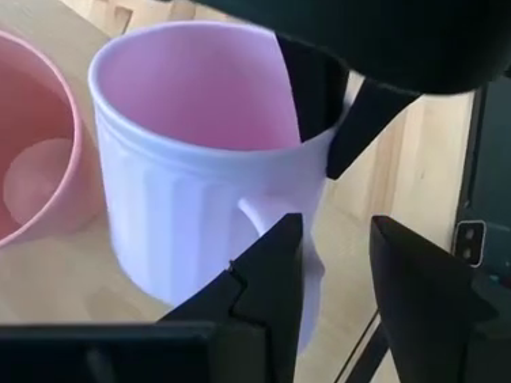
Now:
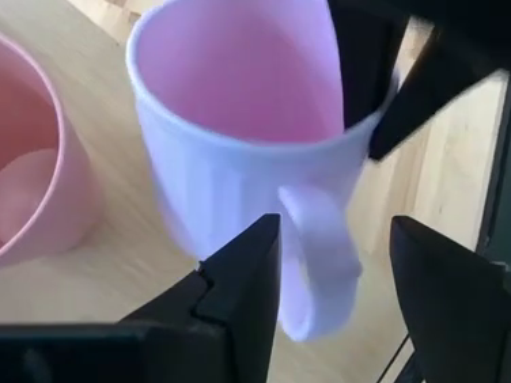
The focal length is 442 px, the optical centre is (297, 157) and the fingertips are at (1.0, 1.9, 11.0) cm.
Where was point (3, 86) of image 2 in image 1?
[14, 80]
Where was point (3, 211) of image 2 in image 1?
[18, 195]
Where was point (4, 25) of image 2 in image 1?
out of view
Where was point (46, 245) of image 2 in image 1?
[58, 228]
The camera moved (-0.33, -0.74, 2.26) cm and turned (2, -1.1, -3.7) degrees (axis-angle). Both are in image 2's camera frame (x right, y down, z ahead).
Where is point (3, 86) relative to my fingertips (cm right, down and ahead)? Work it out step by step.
Same point in image 1: (14, 80)
Lens distortion: small
Corrected for the turn = (14, 80) rotated by (-2, 1.1, 3.7) degrees = (32, 79)
Parallax in x = 32 - 3 = 29 px
Pixels from centre = 32 - 297 = -265 px
Depth = (focal length × move right - pixels from centre × move ahead) / parallax = (442 × (-0.33) - (-265) × 2.26) / 29 = (-145.86 - (-598.9)) / 29 = 453.04 / 29 = 15.6 cm
Right of the camera = (x - centre x) × depth / focal length = (3 - 297) × 15.6 / 442 = -10.4 cm
Down from the camera = (y - centre y) × depth / focal length = (86 - 157) × 15.6 / 442 = -2.5 cm
Offset = (right, down, depth) - fingertips = (-10.4, -2.5, 15.6) - (1.0, 1.9, 11.0) = (-11.4, -4.4, 4.6) cm
If I closed now, would that point be between the fingertips? no
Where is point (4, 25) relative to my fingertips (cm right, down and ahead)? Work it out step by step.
Same point in image 1: out of view, so can't triangulate
Depth ≈ 24.0 cm
Right of the camera ≈ -16.1 cm
Down from the camera ≈ -7.3 cm
Offset = (right, down, depth) - fingertips = (-16.1, -7.3, 24.0) - (1.0, 1.9, 11.0) = (-17.1, -9.2, 13.0) cm
If I closed now, would that point be between the fingertips? no
